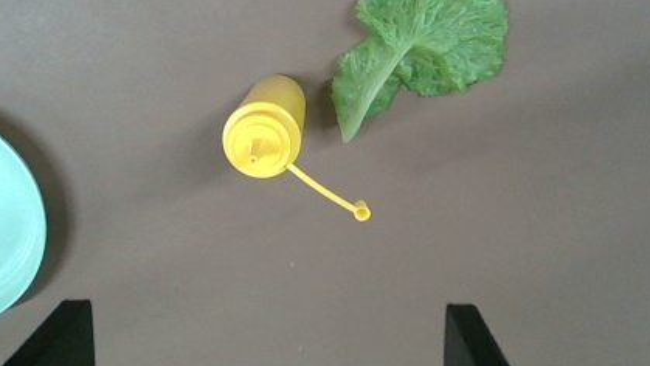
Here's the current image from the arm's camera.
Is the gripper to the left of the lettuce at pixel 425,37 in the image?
yes
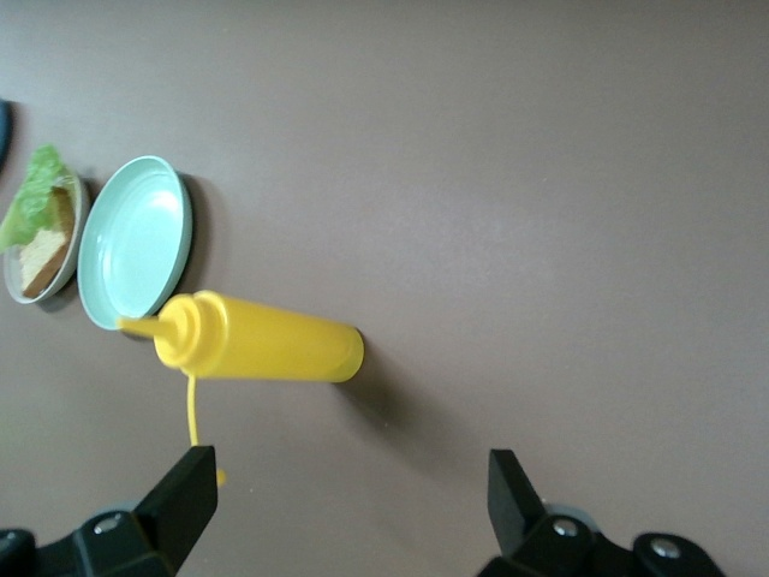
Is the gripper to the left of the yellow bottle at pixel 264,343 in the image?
no
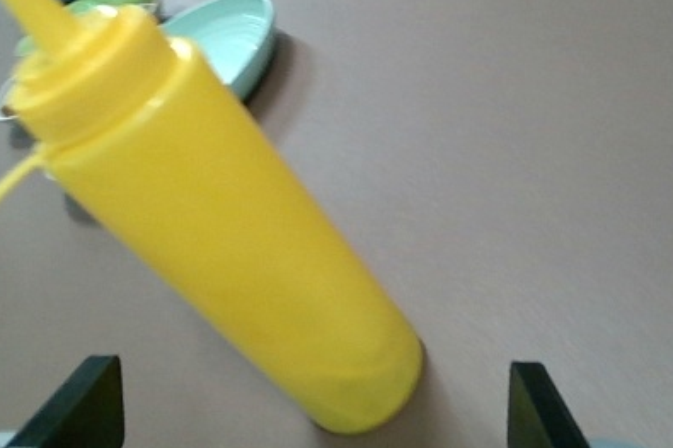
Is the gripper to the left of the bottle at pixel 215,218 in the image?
no
